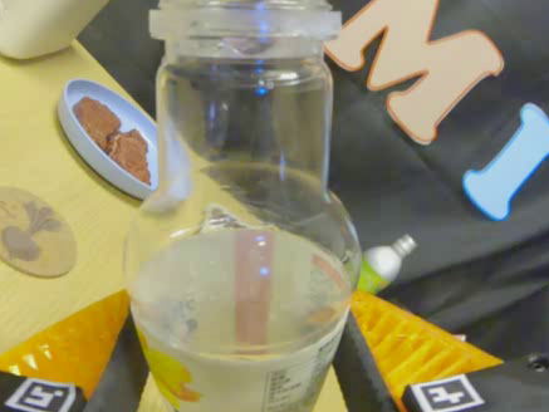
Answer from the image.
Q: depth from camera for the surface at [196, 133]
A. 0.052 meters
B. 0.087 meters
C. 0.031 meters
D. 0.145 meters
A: B
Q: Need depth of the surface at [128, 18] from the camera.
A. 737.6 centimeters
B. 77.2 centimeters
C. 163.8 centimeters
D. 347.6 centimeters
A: B
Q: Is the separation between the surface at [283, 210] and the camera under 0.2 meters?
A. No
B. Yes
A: B
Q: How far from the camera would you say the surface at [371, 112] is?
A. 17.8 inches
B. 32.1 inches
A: B
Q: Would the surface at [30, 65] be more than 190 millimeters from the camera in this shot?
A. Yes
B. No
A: A
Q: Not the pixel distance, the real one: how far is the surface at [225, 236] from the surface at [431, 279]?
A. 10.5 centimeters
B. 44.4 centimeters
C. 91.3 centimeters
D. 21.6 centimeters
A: C
